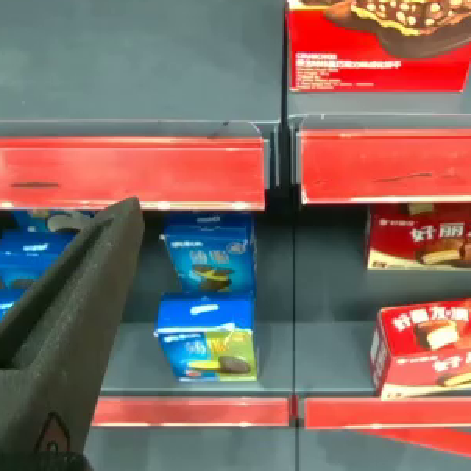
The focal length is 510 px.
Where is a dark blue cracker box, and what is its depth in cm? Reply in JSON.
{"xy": [205, 326], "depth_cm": 46.6}
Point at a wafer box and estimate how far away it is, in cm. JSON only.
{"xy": [389, 7], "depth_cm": 22.8}
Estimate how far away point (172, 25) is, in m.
0.317
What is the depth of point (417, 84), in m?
0.260
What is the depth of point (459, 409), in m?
0.555
